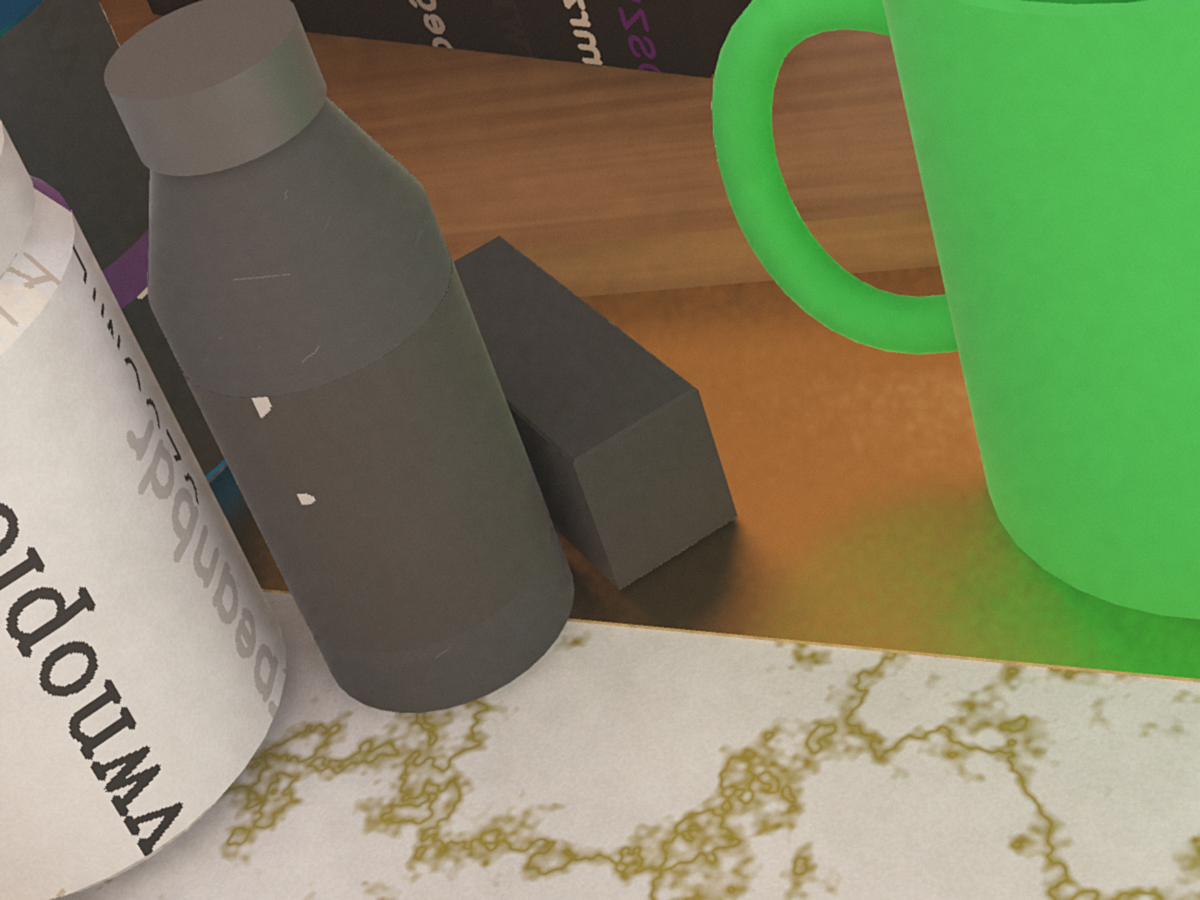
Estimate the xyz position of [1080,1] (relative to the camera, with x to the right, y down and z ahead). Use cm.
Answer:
(8.0, -7.5, 36.6)

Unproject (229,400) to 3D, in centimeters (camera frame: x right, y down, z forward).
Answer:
(-5.7, -0.8, 33.9)

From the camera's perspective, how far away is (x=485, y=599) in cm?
36.6

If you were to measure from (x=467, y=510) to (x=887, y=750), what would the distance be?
0.08 m

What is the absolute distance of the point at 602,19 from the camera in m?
0.50

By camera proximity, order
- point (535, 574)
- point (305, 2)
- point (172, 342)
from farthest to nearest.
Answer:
point (305, 2) > point (535, 574) > point (172, 342)

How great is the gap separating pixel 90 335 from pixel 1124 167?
15.4 centimetres

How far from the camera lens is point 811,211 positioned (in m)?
0.44

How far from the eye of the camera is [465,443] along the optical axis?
1.156 ft

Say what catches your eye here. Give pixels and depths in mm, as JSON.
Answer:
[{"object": "bottle", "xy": [337, 363], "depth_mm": 332}]

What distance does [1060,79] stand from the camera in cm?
29.0

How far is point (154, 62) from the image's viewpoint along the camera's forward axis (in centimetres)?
32.2

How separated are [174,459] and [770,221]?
0.11 m

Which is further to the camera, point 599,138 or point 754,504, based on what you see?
point 599,138

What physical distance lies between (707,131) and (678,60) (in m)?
0.03

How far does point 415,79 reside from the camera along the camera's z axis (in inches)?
20.82

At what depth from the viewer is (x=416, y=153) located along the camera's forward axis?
501mm

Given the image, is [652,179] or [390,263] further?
[652,179]
